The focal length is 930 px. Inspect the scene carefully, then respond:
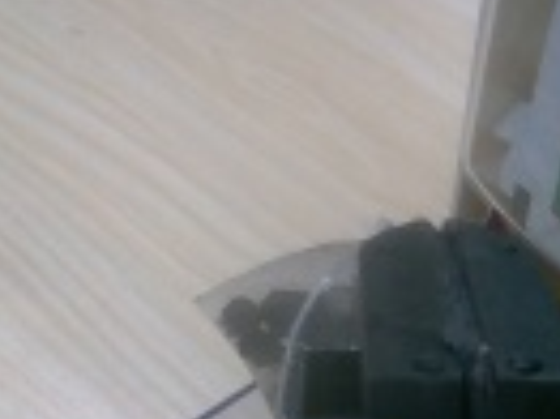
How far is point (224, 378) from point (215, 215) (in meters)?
0.07

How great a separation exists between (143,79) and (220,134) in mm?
50

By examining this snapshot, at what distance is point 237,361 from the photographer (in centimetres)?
28.4

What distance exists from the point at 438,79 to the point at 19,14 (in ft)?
0.63

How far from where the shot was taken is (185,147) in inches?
14.23

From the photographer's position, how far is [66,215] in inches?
13.06

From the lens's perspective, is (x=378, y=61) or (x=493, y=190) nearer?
(x=493, y=190)

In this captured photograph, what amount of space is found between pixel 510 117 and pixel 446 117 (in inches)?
8.54

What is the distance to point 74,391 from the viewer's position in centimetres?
27.5

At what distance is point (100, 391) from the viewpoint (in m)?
0.28

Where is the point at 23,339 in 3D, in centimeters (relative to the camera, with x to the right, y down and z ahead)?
(-7.8, 4.0, 29.0)

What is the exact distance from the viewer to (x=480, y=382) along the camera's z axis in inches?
3.21

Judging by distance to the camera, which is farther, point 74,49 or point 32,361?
point 74,49

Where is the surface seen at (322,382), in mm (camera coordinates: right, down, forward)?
(4, 17, 93)

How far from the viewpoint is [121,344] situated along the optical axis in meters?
0.29

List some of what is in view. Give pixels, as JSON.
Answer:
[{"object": "small clear packet", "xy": [284, 314]}]

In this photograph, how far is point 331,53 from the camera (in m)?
0.41

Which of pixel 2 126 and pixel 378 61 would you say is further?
pixel 378 61
